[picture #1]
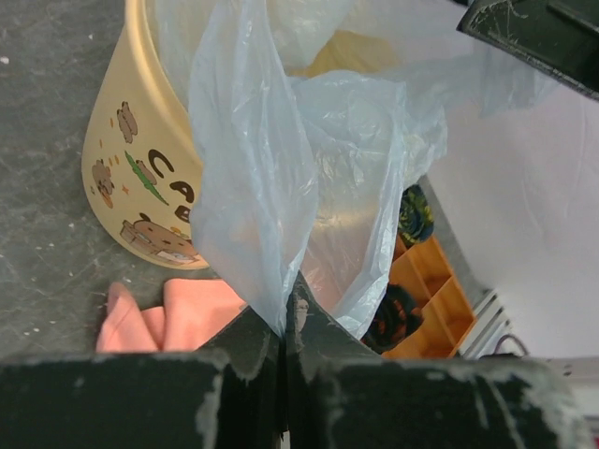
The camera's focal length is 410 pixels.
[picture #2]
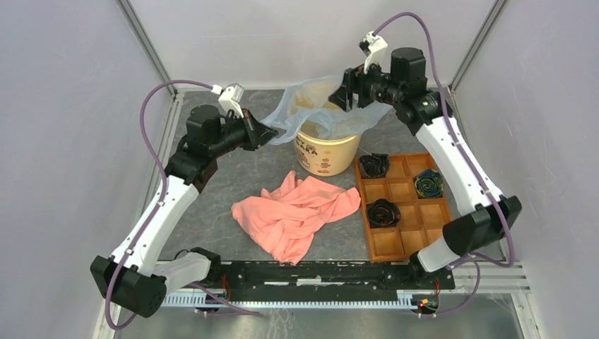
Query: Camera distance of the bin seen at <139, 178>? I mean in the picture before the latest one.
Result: 11.0in
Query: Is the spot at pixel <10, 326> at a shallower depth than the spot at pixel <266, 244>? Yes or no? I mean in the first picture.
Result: No
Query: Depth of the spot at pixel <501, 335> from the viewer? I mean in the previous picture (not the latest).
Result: 32.0in
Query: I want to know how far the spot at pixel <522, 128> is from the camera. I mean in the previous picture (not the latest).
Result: 28.1in
